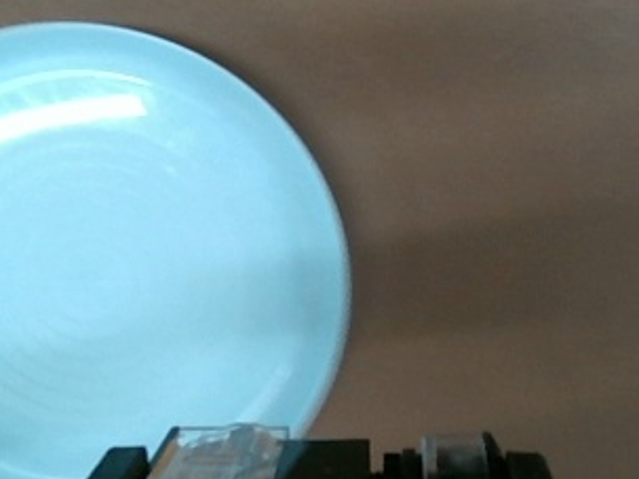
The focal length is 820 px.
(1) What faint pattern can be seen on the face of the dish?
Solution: Concentric rings
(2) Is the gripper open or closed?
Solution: It appears to be open
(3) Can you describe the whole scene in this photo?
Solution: A shiny, round, light blue plate fills much of the left side and is cut off by the edge of the photo. It rests on a plain brown surface with soft shadows. Black and clear parts, probably from the gripper, show along the bottom edge.
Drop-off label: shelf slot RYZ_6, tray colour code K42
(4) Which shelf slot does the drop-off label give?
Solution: The label gives shelf slot RYZ_6.
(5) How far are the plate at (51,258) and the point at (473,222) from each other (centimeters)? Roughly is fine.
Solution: Approx. 16 centimetres.
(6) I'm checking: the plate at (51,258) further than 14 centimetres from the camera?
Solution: Yes.
